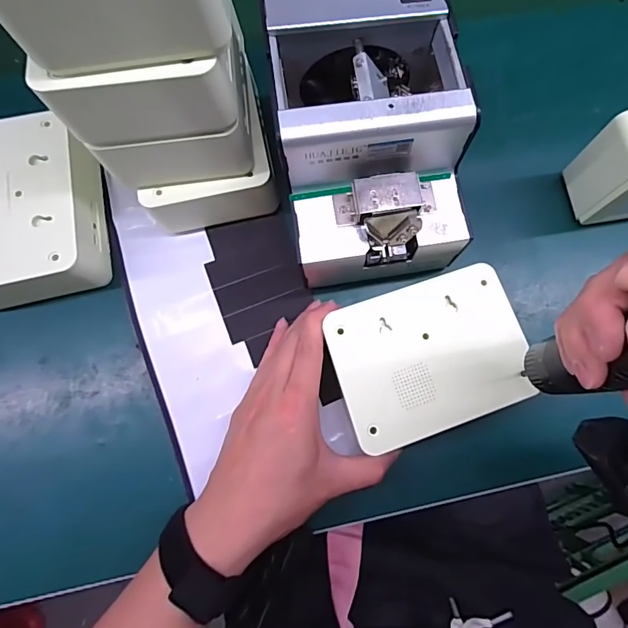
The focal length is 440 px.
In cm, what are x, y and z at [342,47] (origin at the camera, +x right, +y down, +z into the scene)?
(2.1, -18.7, 28.5)

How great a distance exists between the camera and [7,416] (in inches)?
15.16

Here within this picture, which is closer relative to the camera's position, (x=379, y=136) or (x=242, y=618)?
(x=379, y=136)

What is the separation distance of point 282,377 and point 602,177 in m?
0.30

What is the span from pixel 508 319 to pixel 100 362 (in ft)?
1.05

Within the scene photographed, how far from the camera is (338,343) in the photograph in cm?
32.6

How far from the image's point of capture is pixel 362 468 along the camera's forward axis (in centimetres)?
31.9

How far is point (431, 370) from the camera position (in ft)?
1.04

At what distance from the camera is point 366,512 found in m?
0.35

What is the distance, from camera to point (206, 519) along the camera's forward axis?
29.7 cm

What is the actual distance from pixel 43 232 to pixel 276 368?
20.2cm

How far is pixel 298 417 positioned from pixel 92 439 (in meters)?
0.18

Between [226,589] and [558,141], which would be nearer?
[226,589]

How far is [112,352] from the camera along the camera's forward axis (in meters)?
0.39

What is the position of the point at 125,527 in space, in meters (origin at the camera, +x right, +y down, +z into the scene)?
(-0.131, 0.148, 0.362)

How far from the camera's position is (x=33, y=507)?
36.9cm

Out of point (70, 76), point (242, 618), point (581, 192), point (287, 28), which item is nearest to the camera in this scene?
point (70, 76)

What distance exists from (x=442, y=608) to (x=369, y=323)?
0.909 feet

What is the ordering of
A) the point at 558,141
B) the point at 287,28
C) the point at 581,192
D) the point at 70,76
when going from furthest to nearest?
the point at 558,141 → the point at 581,192 → the point at 287,28 → the point at 70,76

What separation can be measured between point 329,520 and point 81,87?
330 millimetres

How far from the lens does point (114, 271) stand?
39.4 cm

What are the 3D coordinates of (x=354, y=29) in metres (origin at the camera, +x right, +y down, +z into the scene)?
(0.029, -0.195, 0.276)

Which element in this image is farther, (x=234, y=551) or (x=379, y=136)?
(x=234, y=551)
